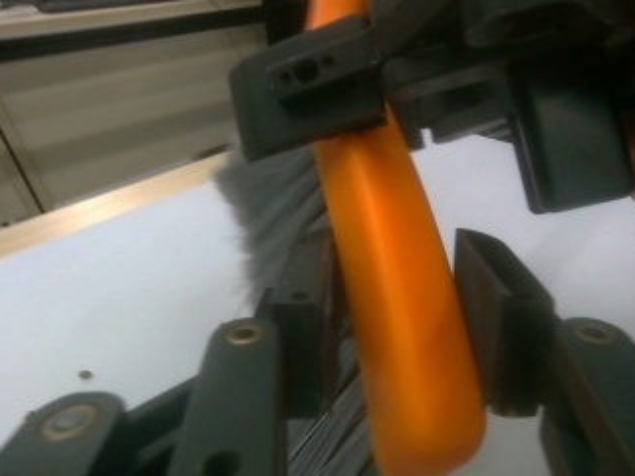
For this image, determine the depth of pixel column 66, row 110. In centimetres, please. ~128.9 cm
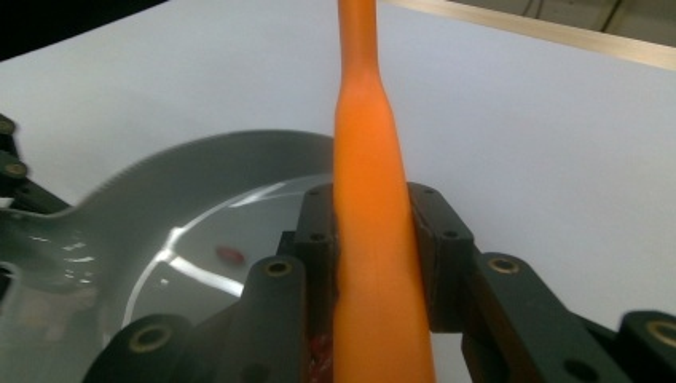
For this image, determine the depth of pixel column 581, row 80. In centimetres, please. ~27.4 cm
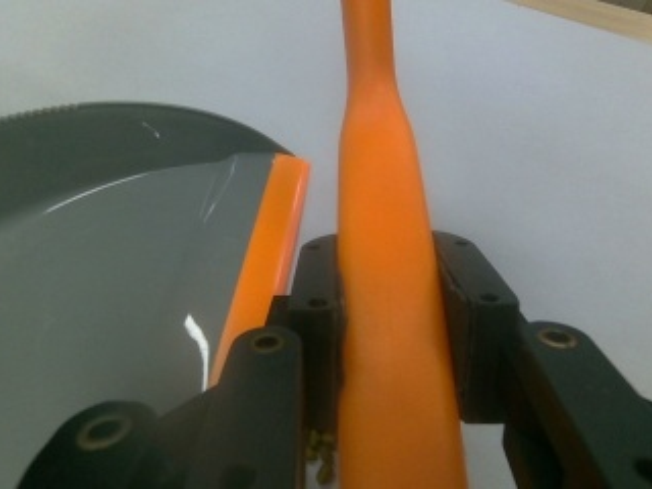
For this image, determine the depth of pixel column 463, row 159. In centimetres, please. ~21.4 cm
